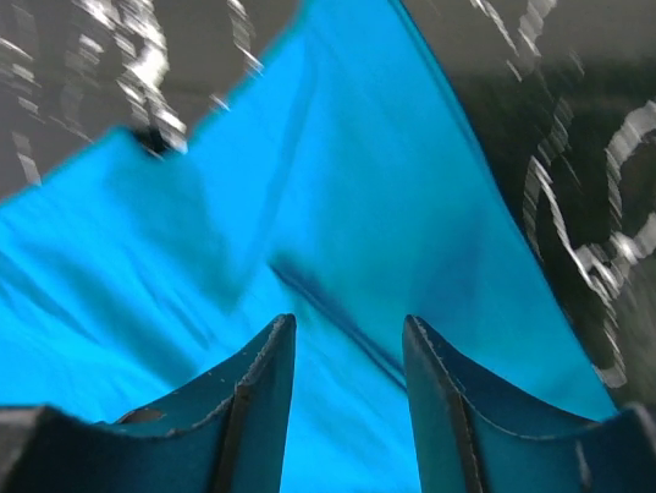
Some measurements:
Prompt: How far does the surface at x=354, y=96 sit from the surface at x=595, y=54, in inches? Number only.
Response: 2.7

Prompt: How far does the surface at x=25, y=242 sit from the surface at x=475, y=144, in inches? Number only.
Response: 8.6

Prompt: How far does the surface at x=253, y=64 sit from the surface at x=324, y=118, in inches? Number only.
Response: 1.3

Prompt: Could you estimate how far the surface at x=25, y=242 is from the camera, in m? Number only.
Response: 0.240

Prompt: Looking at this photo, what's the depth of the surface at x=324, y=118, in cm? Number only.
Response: 15.8

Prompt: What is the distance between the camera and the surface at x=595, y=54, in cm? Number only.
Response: 12.0

